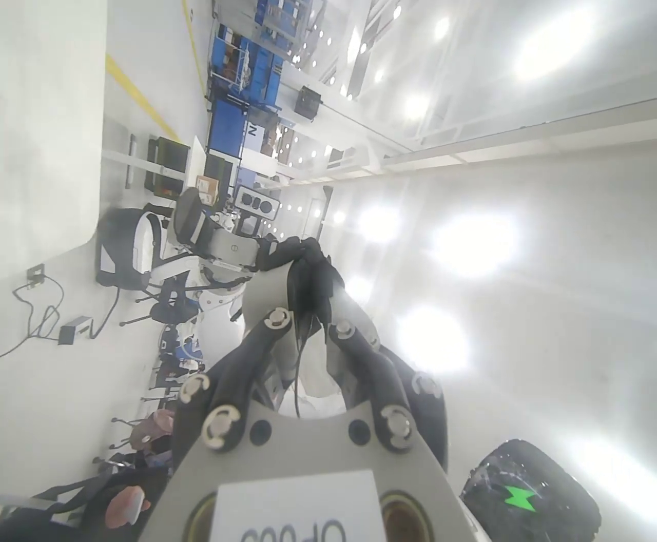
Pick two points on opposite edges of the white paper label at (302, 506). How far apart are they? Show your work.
Physical size ≈ 3.4 cm
Opposite edges: (215, 506), (379, 506)
Size in the image = 379 − 215 = 164 px
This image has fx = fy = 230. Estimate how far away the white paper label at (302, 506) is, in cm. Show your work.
Distance from the camera = focal length × physical size / size in the image = 230 × 3.4 / 164 = 4.8 cm
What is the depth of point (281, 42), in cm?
445.9
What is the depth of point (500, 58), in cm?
324.1
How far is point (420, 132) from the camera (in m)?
4.437
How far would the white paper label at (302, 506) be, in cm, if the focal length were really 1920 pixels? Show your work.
Distance from the camera = focal length × physical size / size in the image = 1920 × 3.4 / 164 = 39.8 cm
